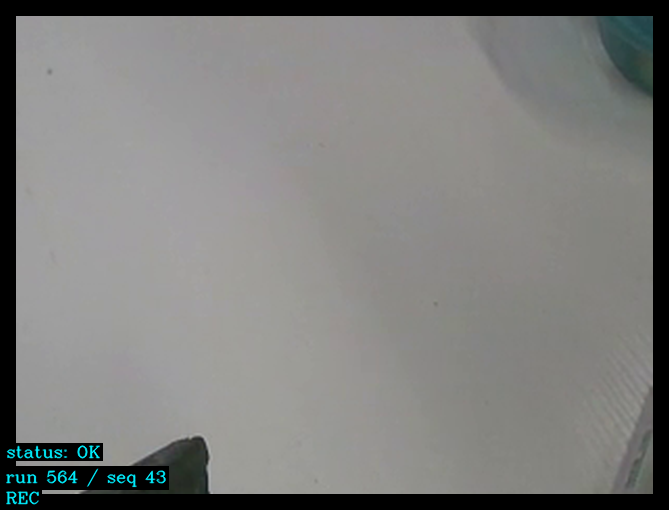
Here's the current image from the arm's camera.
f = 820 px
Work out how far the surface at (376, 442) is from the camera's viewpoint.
39.9 centimetres
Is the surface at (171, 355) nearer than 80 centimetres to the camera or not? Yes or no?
yes
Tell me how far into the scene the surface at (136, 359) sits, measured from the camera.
42.3 centimetres
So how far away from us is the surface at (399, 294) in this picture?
42.3 centimetres
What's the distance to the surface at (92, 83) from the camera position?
47.5 centimetres
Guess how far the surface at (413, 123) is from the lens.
45.4 centimetres
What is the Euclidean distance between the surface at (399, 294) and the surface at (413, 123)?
9.7 centimetres
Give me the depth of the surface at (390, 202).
44.1 centimetres
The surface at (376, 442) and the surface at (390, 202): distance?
12.8 centimetres
